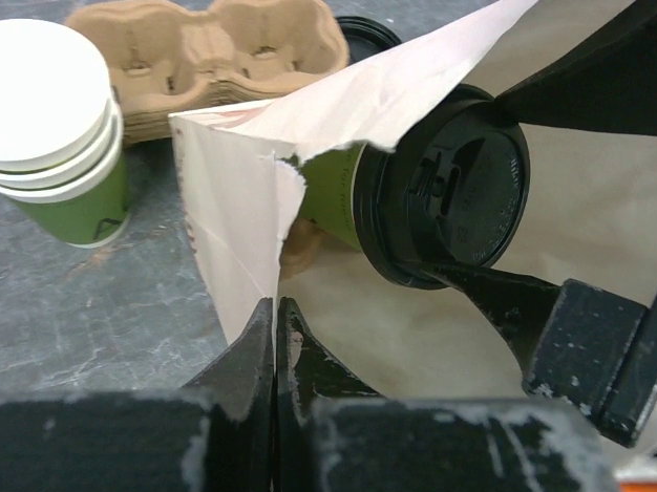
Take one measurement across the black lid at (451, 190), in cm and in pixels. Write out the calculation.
Actual span ≈ 8.0 cm
Opposite edges: (363, 249), (525, 142)
Apparent span = √((525 - 363)² + (249 - 142)²) = 194 px
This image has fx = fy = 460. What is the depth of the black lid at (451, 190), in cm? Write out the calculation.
Depth = focal length · actual span / apparent span = 460 · 8.0 / 194 = 19.0 cm
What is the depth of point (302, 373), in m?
0.086
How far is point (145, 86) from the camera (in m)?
0.366
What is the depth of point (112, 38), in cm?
34.5
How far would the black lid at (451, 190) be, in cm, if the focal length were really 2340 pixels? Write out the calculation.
Depth = focal length · actual span / apparent span = 2340 · 8.0 / 194 = 96.5 cm
